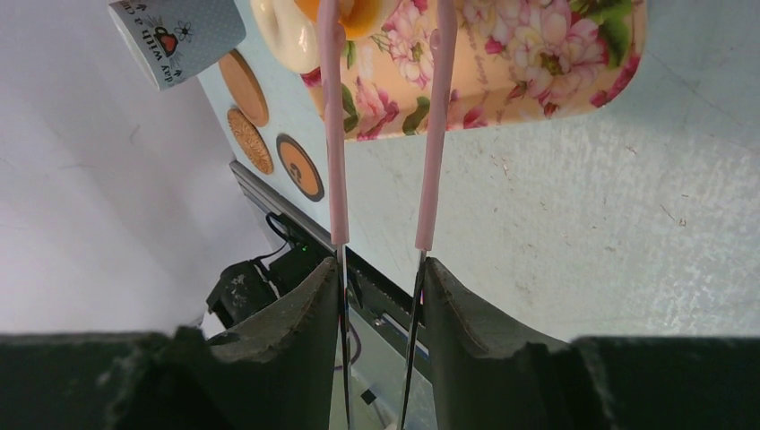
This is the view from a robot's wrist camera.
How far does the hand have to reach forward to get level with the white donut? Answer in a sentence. Counting only the direction the gripper points, the white donut is ahead of the jaw tips by 12.6 centimetres.
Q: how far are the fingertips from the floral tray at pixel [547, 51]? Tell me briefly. Distance from the fingertips to the floral tray: 9.7 centimetres.
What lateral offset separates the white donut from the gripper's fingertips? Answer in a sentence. The lateral offset of the white donut from the gripper fingertips is 5.1 centimetres left.
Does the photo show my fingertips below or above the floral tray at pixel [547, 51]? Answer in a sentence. The fingertips appear below the floral tray at pixel [547, 51] in the photo.
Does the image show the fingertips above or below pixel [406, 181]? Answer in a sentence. In the image, the fingertips are below pixel [406, 181].
